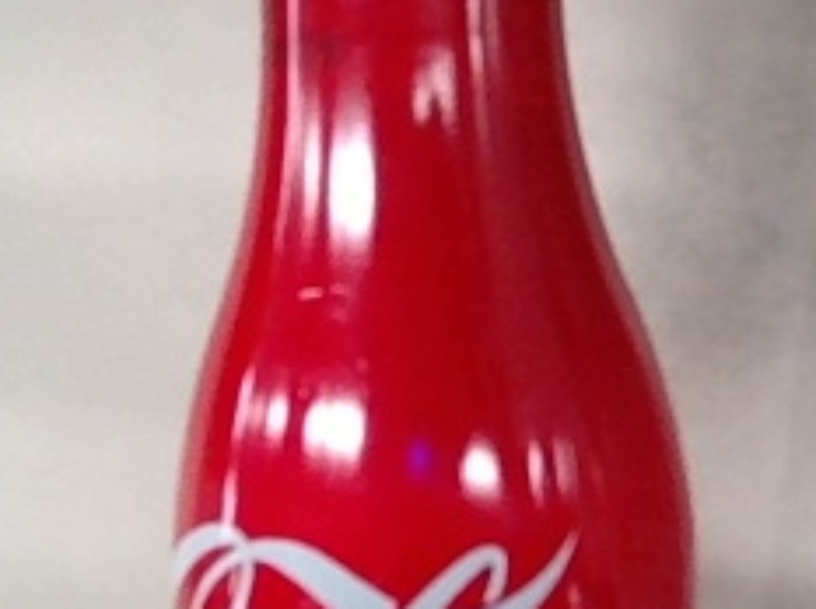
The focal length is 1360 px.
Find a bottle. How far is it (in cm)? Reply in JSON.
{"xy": [432, 565], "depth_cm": 10.2}
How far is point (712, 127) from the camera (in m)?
0.197
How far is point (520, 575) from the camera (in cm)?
10.3
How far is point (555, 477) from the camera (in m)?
0.104
